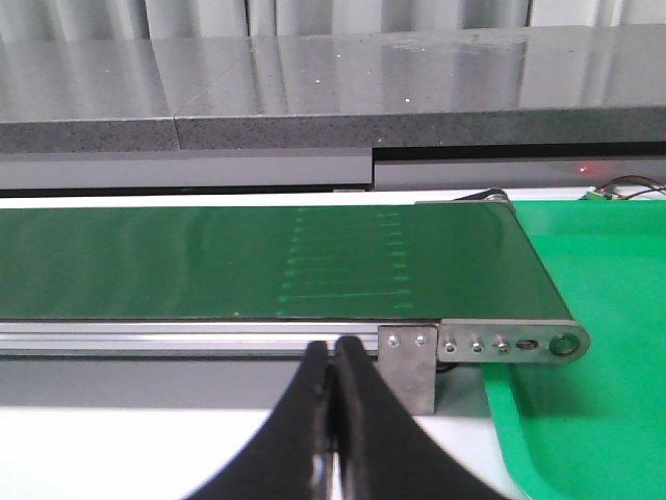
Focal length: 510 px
Q1. Estimate the distance between the fingertips and the green tray @ 581,424. [centimeters] Round it. Reply in plain English.
A1. It's 25cm.

